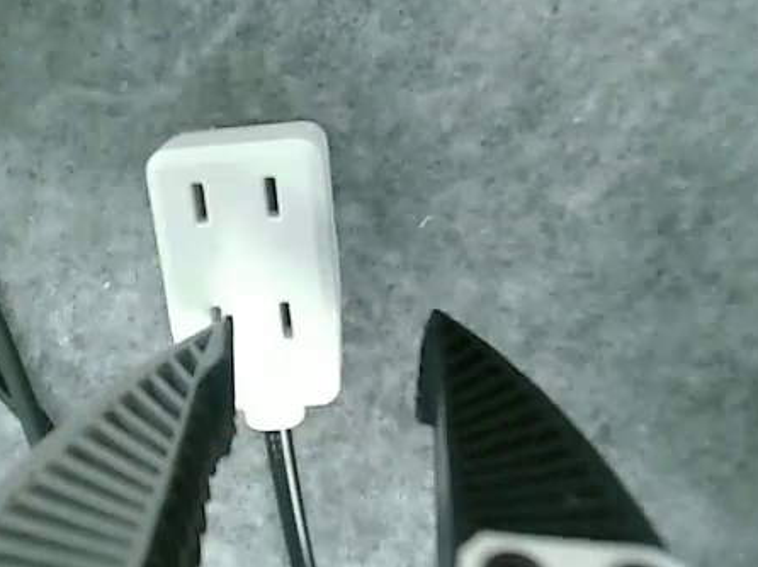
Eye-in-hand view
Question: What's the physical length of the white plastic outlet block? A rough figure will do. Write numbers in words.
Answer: six centimetres

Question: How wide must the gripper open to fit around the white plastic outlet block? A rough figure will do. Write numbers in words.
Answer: three centimetres

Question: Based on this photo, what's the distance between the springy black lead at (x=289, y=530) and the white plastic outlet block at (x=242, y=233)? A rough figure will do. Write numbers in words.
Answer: eight centimetres

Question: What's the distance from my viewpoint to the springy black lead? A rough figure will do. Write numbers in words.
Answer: eighteen centimetres

